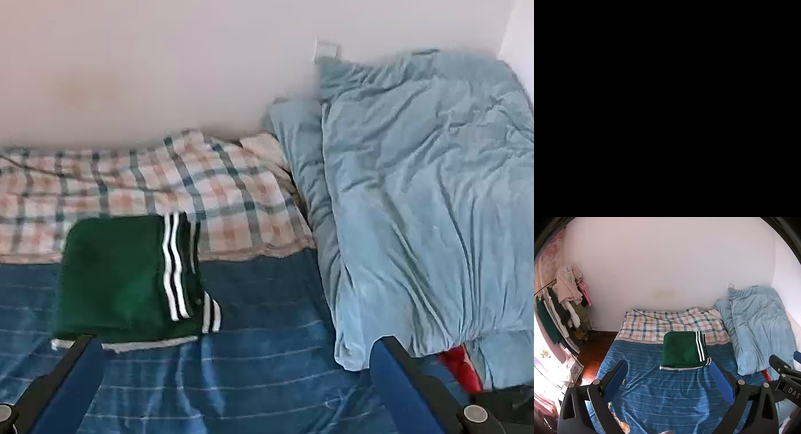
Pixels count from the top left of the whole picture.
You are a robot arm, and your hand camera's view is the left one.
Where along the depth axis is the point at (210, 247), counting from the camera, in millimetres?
Close to 1035 millimetres.

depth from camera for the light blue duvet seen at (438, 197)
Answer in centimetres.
Close to 93 centimetres.

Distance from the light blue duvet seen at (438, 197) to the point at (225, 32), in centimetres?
Just about 84 centimetres.

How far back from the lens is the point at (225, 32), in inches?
Approximately 41 inches.

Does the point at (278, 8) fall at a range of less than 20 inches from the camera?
no

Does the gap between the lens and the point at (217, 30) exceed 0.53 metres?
yes

